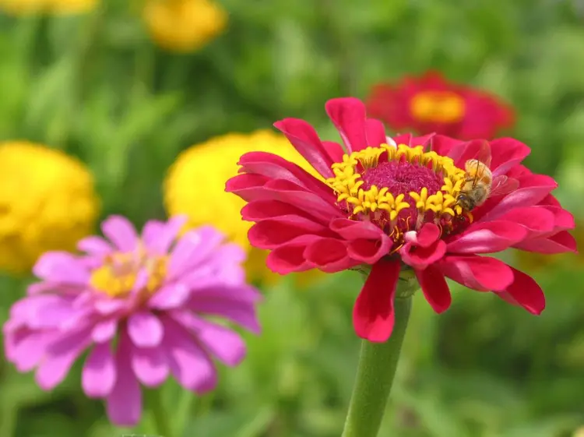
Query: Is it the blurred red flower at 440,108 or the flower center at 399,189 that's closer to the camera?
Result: the flower center
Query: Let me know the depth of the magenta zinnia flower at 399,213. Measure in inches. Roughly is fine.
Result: 8 in
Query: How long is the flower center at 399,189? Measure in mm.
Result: 30 mm
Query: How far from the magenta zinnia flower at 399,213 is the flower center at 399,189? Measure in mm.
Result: 5 mm
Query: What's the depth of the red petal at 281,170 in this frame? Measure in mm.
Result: 212 mm
